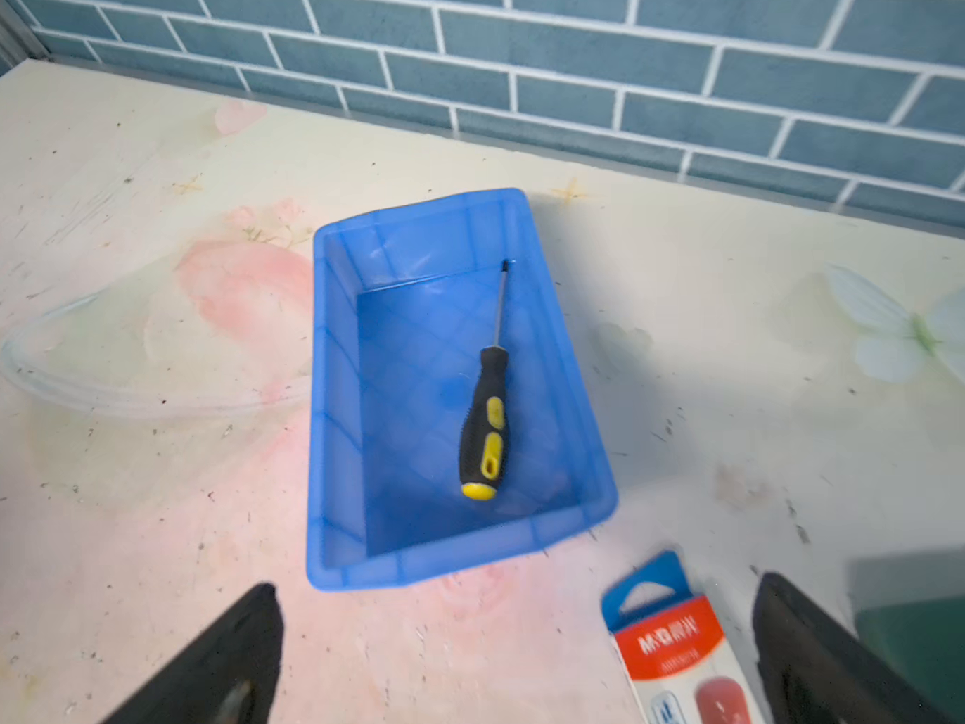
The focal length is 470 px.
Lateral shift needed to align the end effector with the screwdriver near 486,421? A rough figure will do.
1 cm left

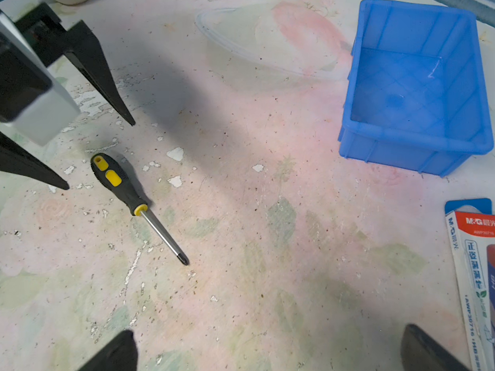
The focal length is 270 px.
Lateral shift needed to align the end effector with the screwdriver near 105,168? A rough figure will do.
17 cm left

